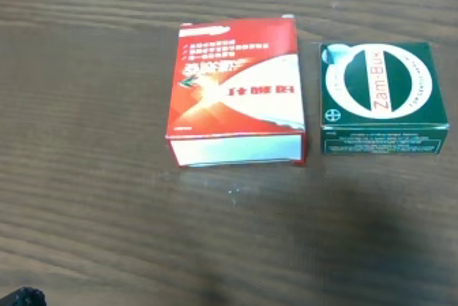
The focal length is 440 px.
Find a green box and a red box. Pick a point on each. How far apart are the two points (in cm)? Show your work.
Green box: pixel (383, 109), depth: about 22.6 cm
Red box: pixel (237, 123), depth: about 22.6 cm
Offset across the image: about 7.5 cm
Depth offset = 22.6 - 22.6 = 0.0 cm
Straight-line distance = sqrt(offset across the image^2 + depth offset^2) = sqrt(7.5^2 + 0.0^2) = 7.5 cm
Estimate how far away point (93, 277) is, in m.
0.216
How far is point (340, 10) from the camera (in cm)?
31.3
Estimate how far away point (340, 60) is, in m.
0.249
